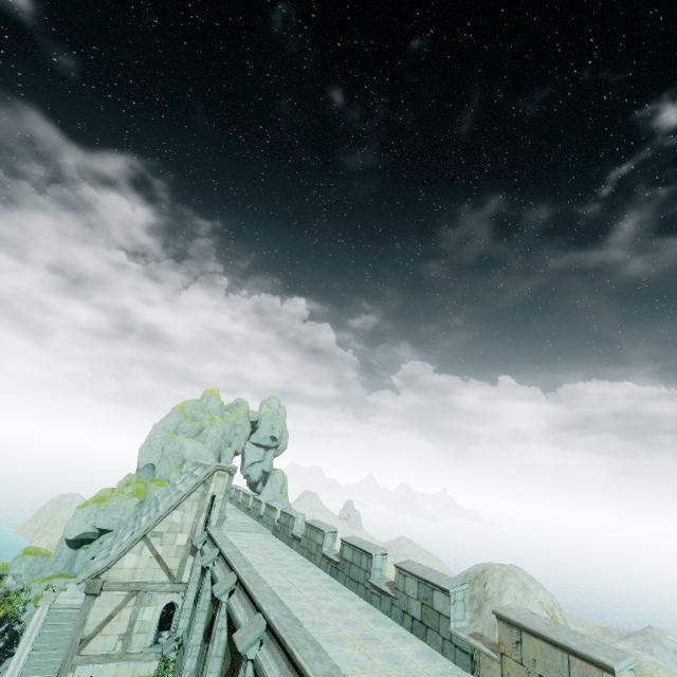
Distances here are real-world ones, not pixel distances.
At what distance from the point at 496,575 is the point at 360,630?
36639 millimetres

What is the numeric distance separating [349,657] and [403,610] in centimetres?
286

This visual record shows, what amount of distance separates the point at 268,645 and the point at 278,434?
4602 cm

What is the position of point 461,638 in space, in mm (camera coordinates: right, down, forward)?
(2888, 7029, 7934)

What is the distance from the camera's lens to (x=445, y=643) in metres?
8.23

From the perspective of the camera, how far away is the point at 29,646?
19.1 meters

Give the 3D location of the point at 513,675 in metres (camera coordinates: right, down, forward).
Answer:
(3.51, 6.76, 6.79)

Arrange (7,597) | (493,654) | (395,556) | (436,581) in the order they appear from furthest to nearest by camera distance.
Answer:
(395,556)
(7,597)
(436,581)
(493,654)

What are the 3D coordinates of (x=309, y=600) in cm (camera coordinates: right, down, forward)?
(-90, 809, 1046)

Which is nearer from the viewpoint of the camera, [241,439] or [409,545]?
[241,439]

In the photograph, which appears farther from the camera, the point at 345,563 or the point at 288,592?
the point at 345,563

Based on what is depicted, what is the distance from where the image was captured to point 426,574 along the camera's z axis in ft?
31.3

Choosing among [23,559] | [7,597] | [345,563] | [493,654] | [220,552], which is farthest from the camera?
[23,559]

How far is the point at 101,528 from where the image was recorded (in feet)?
94.0

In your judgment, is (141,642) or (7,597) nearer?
(141,642)

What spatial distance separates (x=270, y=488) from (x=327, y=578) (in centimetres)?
4502

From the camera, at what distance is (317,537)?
15133 mm

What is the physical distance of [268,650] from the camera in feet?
27.7

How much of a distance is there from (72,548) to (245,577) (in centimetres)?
2854

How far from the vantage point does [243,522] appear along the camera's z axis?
2211 cm

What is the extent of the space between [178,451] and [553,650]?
33806mm

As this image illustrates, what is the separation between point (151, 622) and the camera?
16.8m

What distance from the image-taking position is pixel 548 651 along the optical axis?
252 inches
